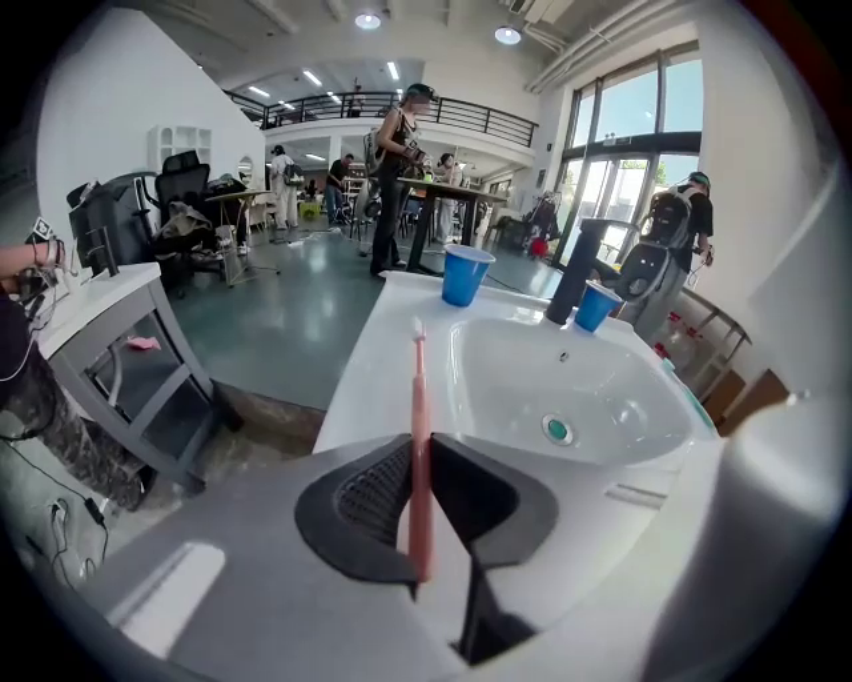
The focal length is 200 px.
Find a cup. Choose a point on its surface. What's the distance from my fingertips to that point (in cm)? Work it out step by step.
Where the fingertips would meet: at (435, 430), depth ≈ 11.0 cm
Cup: at (466, 264), depth ≈ 24.9 cm
Forward = object depth − fingertip depth = 24.9 − 11.0 = 13.9 cm
Right of the fingertips ≈ 5.0 cm
Down from the fingertips ≈ -14.9 cm
Distance = √(forward² + right² + down²) = √(13.9² + 5.0² + (-14.9)²) = 21.0 cm
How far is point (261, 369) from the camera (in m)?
0.696
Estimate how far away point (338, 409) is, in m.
0.133
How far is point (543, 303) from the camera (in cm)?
34.2
